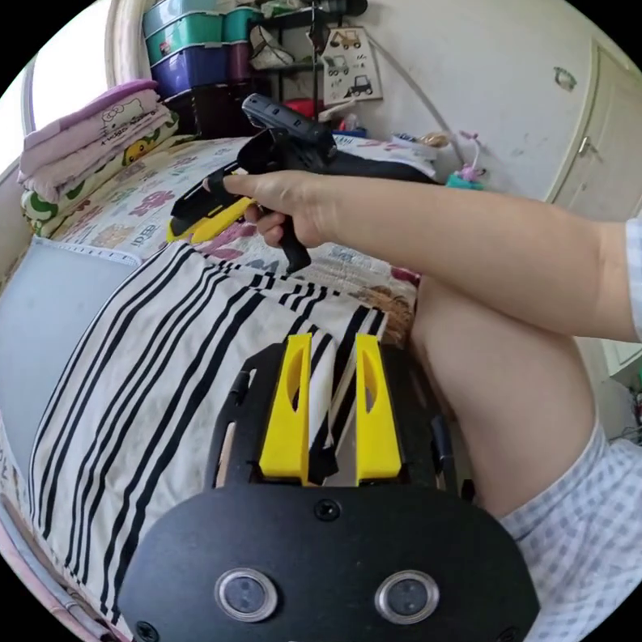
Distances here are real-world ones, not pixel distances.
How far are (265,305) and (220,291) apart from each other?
8.5cm

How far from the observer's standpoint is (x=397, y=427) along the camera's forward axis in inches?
2.77

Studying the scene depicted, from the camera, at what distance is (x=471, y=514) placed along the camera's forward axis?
0.04m

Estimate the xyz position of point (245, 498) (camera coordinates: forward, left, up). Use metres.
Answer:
(0.046, 0.020, -0.045)

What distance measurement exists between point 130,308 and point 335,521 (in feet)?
1.45

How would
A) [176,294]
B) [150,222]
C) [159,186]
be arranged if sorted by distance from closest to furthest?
[176,294] < [150,222] < [159,186]

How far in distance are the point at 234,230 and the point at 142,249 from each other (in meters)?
0.27

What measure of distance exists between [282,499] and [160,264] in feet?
1.62

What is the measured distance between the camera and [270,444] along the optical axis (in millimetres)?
66

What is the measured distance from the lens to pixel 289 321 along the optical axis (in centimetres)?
33.2

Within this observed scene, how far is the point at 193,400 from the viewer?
0.832ft

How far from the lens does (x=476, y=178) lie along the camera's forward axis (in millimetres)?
1641

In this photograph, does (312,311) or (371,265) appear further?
(371,265)

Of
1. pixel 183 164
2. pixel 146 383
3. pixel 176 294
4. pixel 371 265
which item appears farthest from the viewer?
pixel 183 164

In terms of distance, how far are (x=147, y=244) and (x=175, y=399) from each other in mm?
499

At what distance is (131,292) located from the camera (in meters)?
0.34

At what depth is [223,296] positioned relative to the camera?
347 millimetres

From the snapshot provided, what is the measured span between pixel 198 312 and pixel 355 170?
617mm

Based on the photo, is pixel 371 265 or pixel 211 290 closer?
pixel 211 290

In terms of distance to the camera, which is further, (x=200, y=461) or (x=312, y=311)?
(x=312, y=311)

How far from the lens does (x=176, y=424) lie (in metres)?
0.24

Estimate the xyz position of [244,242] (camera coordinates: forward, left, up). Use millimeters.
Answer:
(504, 182, 185)

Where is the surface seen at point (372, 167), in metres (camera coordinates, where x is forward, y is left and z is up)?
(0.636, -0.159, 0.500)
